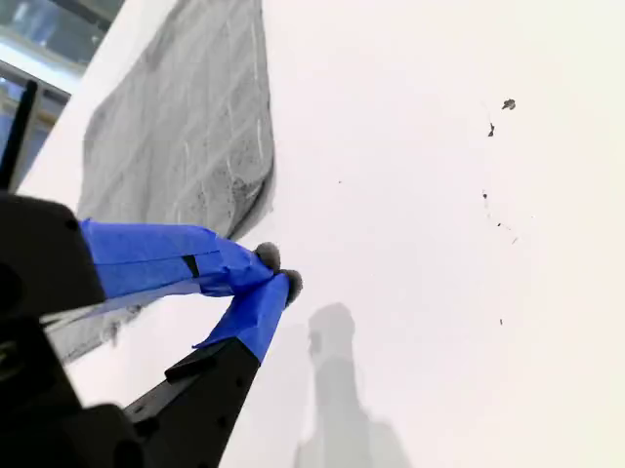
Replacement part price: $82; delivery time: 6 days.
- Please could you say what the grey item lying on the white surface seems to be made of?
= It seems to be made of woven fabric.
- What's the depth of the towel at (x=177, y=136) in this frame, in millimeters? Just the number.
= 316
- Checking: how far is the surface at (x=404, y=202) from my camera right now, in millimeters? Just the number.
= 149
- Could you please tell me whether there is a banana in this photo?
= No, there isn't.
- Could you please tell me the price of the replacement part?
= $82
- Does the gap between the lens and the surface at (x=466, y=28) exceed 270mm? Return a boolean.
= false
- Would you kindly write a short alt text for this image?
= A robot gripper with blue-wrapped fingers above a white surface, next to a grey cloth.
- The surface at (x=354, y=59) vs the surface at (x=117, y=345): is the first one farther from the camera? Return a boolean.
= false
